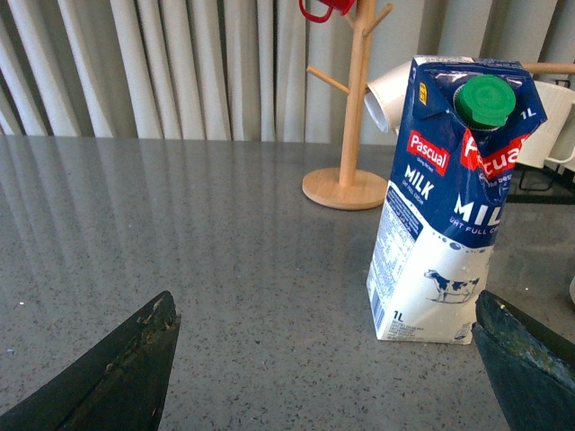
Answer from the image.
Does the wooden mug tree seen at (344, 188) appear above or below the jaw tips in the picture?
above
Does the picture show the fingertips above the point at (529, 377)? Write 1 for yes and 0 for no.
1
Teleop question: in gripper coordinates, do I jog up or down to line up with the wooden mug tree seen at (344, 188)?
down
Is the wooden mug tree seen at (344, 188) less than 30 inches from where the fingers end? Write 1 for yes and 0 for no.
1
